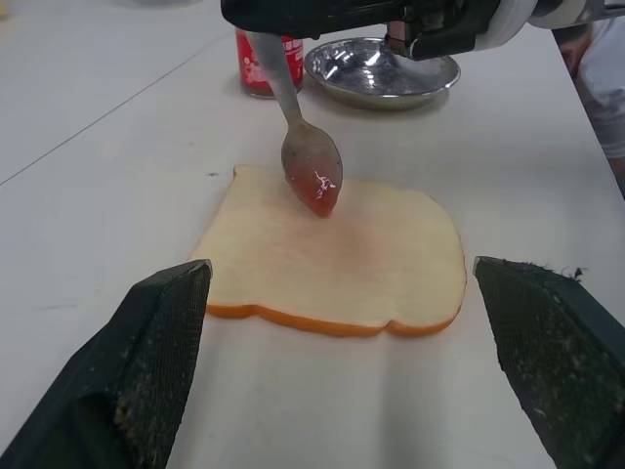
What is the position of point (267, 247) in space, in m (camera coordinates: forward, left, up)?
(0.199, 0.023, -0.005)

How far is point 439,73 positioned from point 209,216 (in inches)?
10.28

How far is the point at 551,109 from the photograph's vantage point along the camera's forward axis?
0.35 m

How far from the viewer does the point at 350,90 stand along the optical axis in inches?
12.27

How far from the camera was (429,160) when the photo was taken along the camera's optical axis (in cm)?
27.9

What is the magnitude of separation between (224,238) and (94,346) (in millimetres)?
145

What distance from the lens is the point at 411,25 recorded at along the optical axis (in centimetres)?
16.0

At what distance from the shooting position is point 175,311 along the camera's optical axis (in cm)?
7.7

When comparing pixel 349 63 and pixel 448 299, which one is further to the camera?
pixel 349 63

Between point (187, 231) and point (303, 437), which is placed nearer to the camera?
point (303, 437)

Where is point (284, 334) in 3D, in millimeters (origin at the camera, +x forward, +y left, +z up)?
(173, 12, -43)

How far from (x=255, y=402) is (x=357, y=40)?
0.37 m

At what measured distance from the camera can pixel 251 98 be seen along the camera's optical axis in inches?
13.75

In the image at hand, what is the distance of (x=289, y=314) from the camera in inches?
6.75

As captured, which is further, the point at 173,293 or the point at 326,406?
the point at 326,406

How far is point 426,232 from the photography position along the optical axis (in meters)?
0.21

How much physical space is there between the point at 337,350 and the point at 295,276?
0.04 meters

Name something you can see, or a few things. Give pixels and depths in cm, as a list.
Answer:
- spoon (305,147): 20.1 cm
